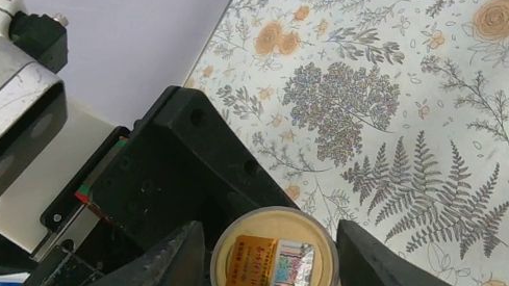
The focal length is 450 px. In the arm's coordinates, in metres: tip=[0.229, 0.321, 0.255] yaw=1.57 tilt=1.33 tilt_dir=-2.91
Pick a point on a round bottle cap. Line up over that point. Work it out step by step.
Round bottle cap: pixel (281, 223)
Where the gripper would land: (269, 230)
Gap right in the picture ~ 0.009 m
Gap up in the picture ~ 0.001 m
Picture right, in the arm's axes = (cos(yaw), sin(yaw)) = (cos(1.57), sin(1.57)) = (0.001, 1.000)
Picture up, in the arm's axes = (-sin(yaw), cos(yaw)) = (-1.000, 0.001)
Move = gap right * picture right + gap up * picture up = 0.009 * (0.001, 1.000) + 0.001 * (-1.000, 0.001) = (-0.001, 0.009) m
Goal = tip + move = (0.229, 0.321) + (-0.001, 0.009) = (0.228, 0.330) m
Length of the move = sqrt((-0.001)**2 + 0.009**2) = 0.009 m
Lined up to begin with (within 0.02 m)? 0.009 < 0.02, so yes
